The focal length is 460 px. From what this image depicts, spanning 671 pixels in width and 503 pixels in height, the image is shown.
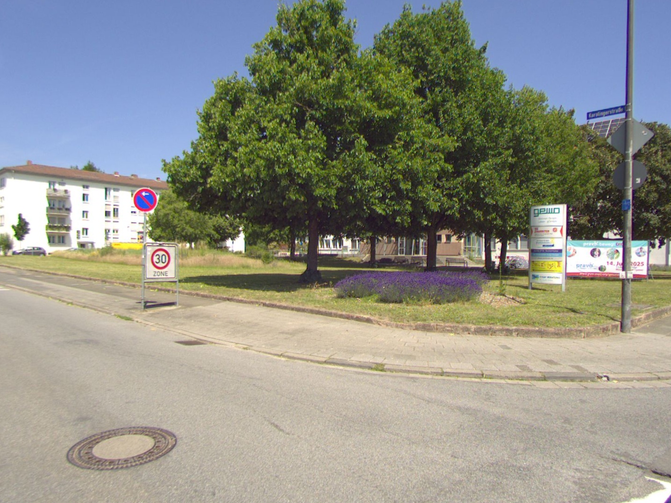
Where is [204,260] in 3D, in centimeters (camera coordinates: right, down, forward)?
(-955, 59, 3339)

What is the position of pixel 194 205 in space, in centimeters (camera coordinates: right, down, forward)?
(-534, -168, 1739)

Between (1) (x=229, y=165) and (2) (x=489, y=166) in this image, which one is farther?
(2) (x=489, y=166)

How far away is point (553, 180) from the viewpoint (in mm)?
22352

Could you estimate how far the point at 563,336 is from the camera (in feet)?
27.6

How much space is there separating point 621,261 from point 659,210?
8.03 meters

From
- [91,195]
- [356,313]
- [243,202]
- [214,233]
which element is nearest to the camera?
[356,313]

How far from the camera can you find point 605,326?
8735mm

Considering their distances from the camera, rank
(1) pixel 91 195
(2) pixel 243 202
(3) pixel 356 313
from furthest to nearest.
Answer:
(1) pixel 91 195 → (2) pixel 243 202 → (3) pixel 356 313

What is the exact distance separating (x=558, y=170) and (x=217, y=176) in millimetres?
19525

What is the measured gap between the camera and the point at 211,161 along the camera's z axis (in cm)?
1488

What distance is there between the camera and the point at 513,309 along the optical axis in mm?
10190

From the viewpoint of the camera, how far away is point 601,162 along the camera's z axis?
90.1ft

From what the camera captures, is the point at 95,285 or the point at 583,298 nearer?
the point at 583,298

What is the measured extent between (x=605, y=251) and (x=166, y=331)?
71.1ft

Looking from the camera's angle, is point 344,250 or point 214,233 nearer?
point 214,233

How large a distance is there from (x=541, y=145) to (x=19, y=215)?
247 feet

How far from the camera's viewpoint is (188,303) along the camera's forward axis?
12863mm

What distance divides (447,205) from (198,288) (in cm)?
1002

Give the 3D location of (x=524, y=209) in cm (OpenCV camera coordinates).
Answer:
(874, -186, 2179)

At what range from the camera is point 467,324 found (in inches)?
341

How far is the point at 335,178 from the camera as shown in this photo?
48.3 feet

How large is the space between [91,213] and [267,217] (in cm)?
7259
